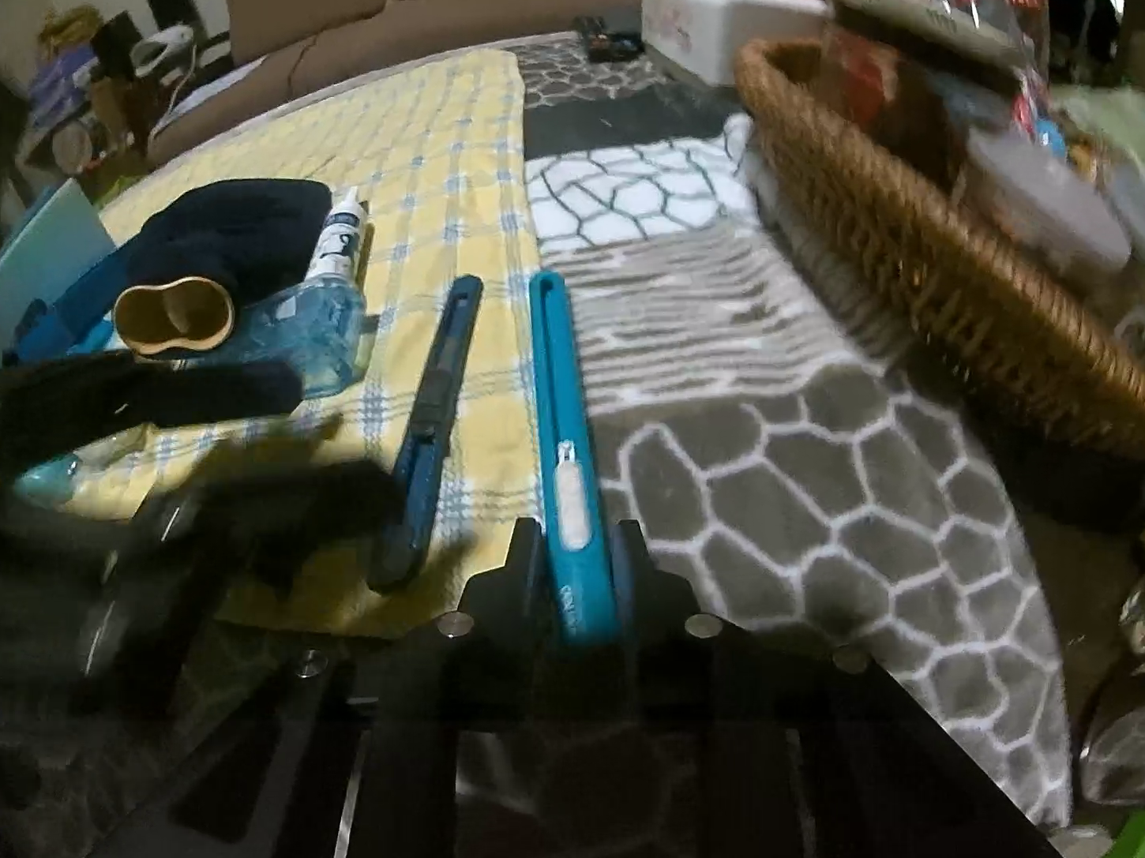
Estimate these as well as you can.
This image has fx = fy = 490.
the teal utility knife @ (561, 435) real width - 0.6 in
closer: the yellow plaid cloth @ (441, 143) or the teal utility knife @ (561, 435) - The teal utility knife
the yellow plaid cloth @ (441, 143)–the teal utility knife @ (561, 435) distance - 9.7 in
